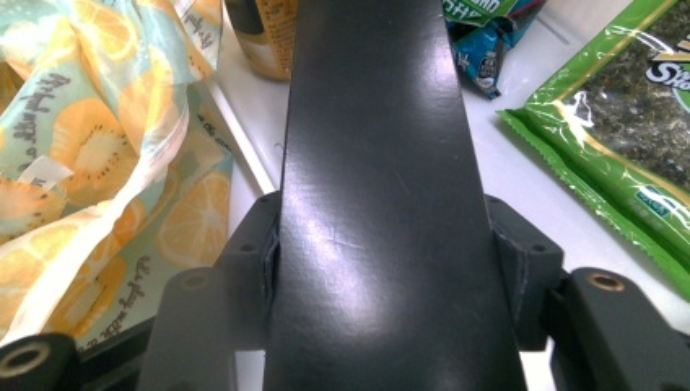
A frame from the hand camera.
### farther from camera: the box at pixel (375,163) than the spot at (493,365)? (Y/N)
Y

